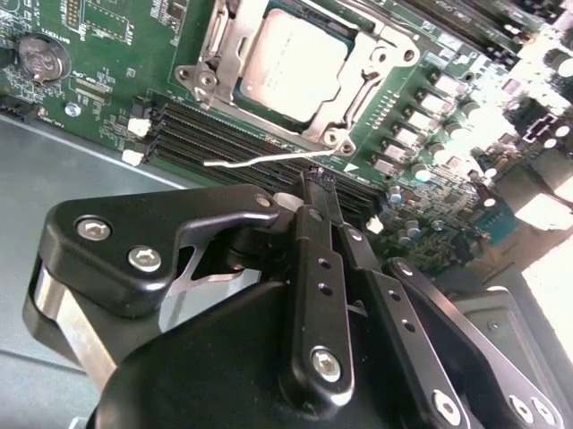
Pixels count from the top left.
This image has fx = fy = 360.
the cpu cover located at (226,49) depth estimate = 0.16 metres
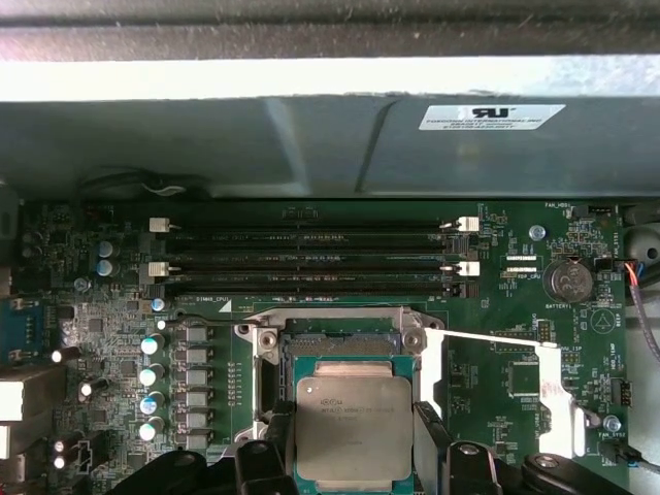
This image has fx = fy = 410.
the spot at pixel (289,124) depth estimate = 0.11 metres
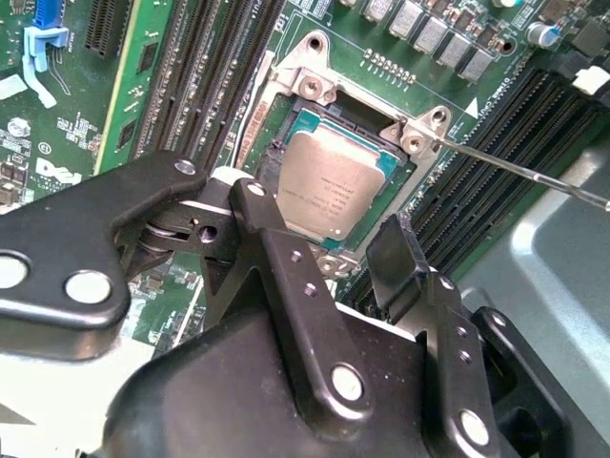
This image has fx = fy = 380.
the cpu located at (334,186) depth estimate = 0.16 metres
